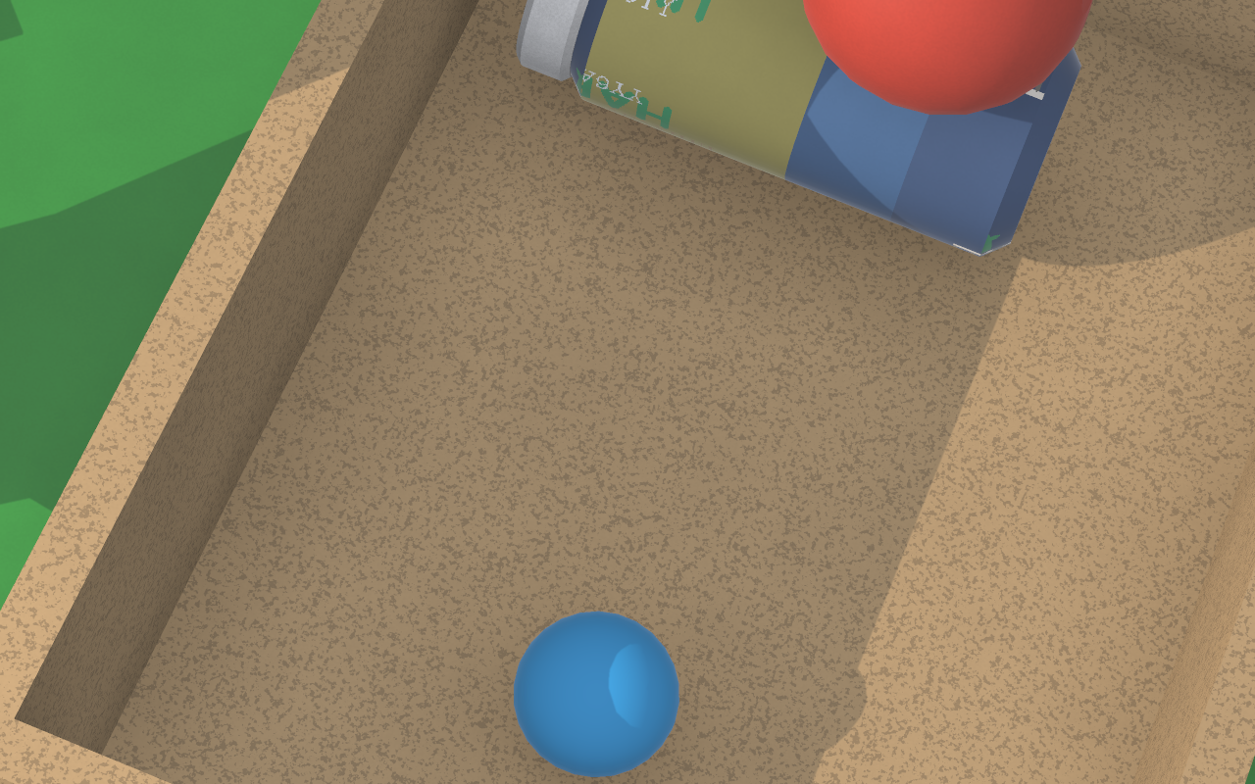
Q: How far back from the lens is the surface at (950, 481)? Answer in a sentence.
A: That's 41.8 inches.
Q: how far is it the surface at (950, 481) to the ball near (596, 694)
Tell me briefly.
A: About 5.2 inches apart.
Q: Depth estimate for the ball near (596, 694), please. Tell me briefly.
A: Around 38.5 inches.
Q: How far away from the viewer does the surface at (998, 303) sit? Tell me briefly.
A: Roughly 42.8 inches from the viewpoint.
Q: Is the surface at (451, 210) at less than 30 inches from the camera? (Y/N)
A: N
